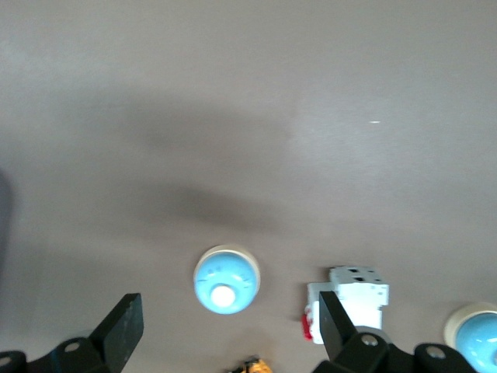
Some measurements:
How much distance separates the camera from the white switch block near (350, 300)?
=> approximately 26.8 centimetres
Align with the white switch block near (350, 300): left or right?
=> right
Up or down, going by the wrist camera, to point the end effector at the white switch block near (350, 300)?
=> down
